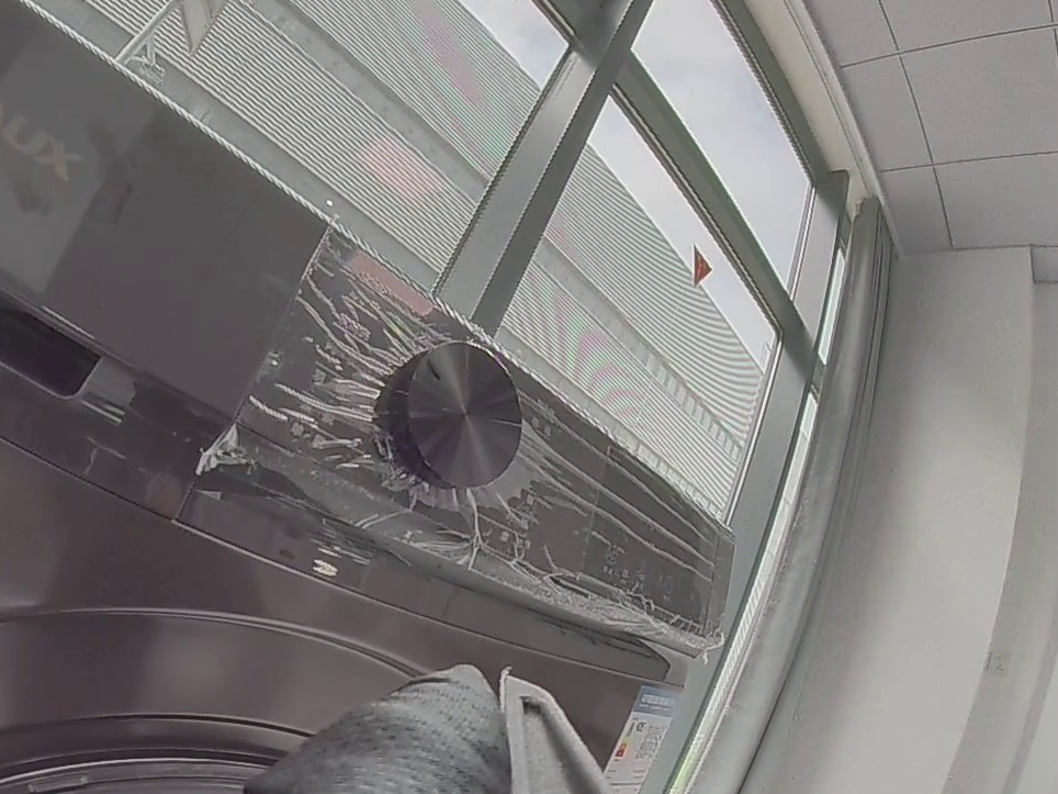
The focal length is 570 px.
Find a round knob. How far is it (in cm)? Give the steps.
Pixel: (450, 406)
Edge pixels: (422, 353), (487, 484)
Size in pixels = sqrt((487 - 422)^2 + (484 - 353)^2) = 146 px
Physical size ≈ 5.8 cm
Distance = focal length * physical size / size in pixels = 570 * 5.8 / 146 = 22.6 cm
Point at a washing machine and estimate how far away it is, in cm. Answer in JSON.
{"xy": [19, 471], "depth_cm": 14.5}
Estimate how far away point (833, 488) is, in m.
1.965
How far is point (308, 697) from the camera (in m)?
0.214
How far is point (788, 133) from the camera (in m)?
2.129
